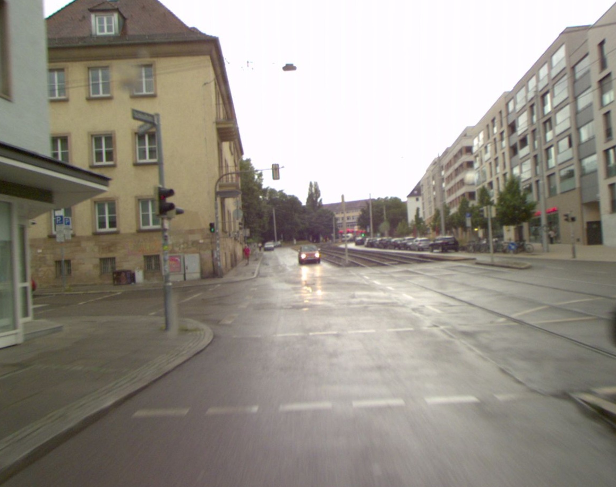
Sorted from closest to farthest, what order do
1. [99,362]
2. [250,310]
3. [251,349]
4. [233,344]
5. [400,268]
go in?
[99,362], [251,349], [233,344], [250,310], [400,268]

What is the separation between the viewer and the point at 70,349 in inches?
325

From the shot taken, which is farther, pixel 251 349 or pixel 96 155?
pixel 96 155

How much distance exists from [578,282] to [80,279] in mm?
24762

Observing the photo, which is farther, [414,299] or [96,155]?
[96,155]

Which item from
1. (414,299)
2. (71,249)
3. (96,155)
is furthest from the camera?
(96,155)

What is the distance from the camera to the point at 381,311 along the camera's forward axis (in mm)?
10098

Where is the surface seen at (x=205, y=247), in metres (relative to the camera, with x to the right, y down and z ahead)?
(-5.68, 0.24, 27.44)

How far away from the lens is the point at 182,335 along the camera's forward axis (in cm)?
939

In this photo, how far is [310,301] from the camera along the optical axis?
15102 mm

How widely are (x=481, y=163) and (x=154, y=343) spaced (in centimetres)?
7754

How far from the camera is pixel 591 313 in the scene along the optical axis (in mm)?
8369

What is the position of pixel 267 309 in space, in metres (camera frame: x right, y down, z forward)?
(-1.09, 1.85, 13.46)

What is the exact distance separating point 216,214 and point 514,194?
25137 mm

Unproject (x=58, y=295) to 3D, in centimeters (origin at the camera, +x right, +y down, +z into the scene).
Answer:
(-1134, 240, 2274)

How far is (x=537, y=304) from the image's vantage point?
980cm

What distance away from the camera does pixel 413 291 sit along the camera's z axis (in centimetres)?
1367

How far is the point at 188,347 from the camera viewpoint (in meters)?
8.43

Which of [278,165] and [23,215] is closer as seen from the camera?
[23,215]

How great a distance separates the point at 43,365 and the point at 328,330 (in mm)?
4949

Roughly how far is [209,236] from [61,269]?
8.40 meters

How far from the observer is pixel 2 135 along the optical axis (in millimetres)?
8227

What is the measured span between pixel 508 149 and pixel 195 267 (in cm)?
5081
